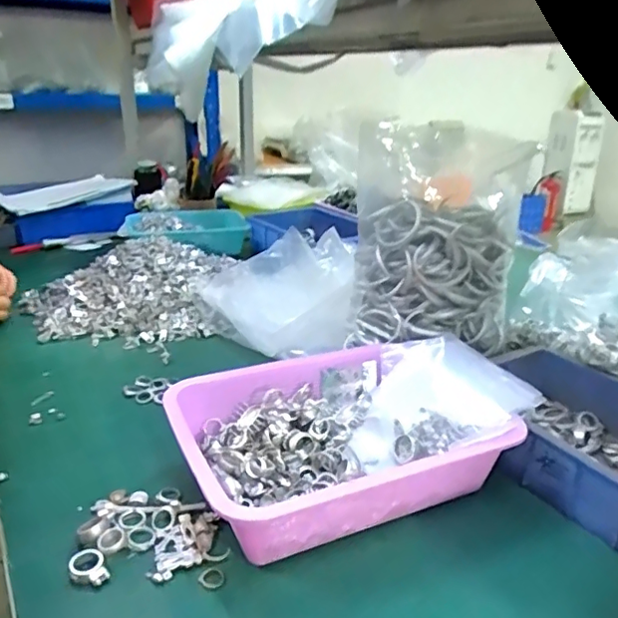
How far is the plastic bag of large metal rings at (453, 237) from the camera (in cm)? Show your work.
Opposite edges: (439, 121), (439, 335)
Physical span: about 27.3 cm
Apparent span = 335 - 121 = 214 px
Focal length: about 560 px
Depth = focal length * physical span / apparent span = 560 * 27.3 / 214 = 71.4 cm
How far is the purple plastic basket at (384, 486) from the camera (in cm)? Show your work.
Opposite edges: (221, 518), (514, 415)
Physical span: about 30.6 cm
Apparent span = sqrt((514 - 221)^2 + (518 - 415)^2) = 311 px
Depth = focal length * physical span / apparent span = 560 * 30.6 / 311 = 55.1 cm
